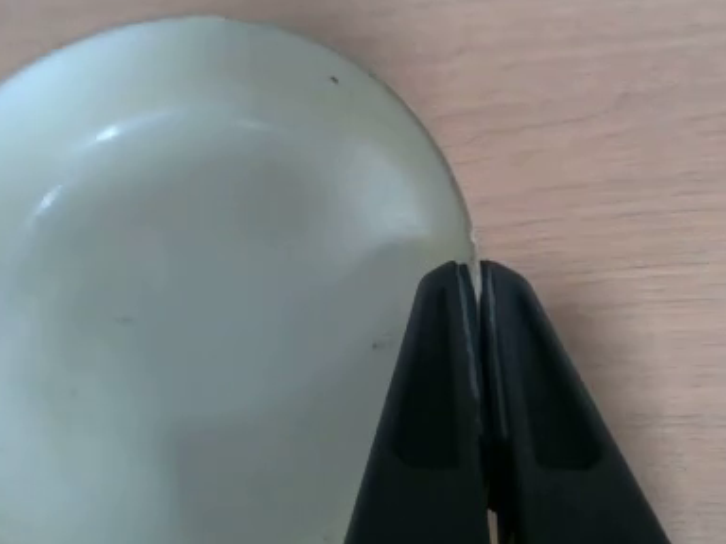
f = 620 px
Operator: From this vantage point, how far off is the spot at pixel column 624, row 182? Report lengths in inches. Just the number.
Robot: 6.5
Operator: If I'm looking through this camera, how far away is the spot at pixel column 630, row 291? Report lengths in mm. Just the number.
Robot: 153
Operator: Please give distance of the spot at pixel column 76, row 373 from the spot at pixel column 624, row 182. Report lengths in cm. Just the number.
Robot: 16.0
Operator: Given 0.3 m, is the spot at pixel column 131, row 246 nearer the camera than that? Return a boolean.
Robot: true
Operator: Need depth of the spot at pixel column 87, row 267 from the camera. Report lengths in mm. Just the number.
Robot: 181
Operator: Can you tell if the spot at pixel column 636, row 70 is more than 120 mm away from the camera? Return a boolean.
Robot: true
